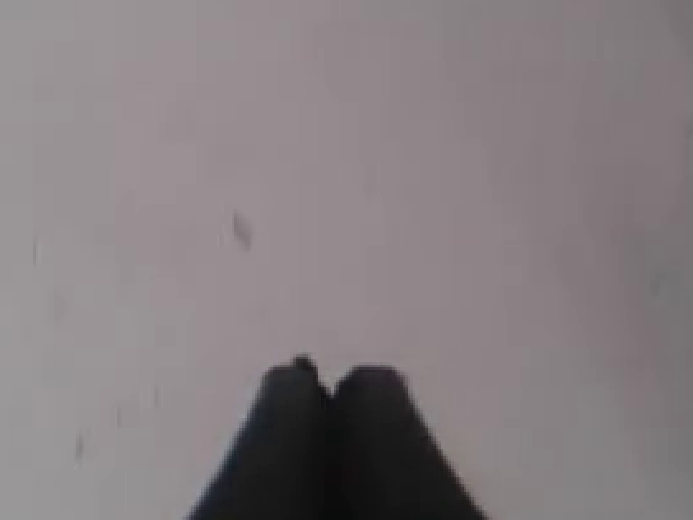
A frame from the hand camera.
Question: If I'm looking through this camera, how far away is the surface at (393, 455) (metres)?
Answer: 0.099 m

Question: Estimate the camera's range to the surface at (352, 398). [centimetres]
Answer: 11.1 cm

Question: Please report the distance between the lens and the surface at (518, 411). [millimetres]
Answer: 318 mm

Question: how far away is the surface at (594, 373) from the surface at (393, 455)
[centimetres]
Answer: 22.2 cm

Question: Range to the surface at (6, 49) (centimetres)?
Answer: 35.5 cm

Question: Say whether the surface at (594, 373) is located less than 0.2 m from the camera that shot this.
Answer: no

